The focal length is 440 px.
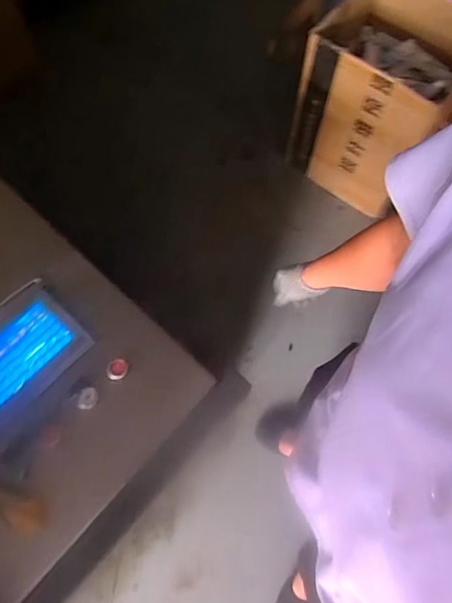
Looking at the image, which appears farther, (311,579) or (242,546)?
(242,546)

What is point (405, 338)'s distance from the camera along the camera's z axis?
0.27 metres

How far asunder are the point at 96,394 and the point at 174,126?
120.8cm

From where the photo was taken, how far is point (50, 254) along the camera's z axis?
1426 millimetres

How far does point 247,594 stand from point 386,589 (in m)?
1.17

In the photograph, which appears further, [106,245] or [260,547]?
[106,245]

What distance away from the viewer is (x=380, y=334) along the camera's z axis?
295 mm

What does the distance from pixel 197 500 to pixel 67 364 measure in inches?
22.75

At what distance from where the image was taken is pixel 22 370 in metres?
1.37

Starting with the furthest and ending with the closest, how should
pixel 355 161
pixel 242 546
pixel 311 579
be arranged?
1. pixel 355 161
2. pixel 242 546
3. pixel 311 579

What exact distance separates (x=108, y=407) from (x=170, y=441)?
23.5 centimetres

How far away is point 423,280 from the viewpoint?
0.889 feet

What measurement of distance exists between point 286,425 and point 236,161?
1124mm

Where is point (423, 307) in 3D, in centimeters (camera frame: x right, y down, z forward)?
(12.3, 0.3, 26.6)

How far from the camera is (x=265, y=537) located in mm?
1354

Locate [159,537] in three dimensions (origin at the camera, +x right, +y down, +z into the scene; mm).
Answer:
(-177, 638, 1308)

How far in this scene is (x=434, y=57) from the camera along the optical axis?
1.47 m

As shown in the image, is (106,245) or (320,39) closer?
(320,39)

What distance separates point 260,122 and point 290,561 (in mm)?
1587

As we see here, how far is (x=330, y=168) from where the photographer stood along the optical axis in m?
1.53

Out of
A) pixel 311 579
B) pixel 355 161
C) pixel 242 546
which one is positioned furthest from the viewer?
pixel 355 161

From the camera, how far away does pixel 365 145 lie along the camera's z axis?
4.625 ft

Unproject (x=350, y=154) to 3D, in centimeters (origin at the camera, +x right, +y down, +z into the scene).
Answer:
(43.6, -51.6, 145.2)
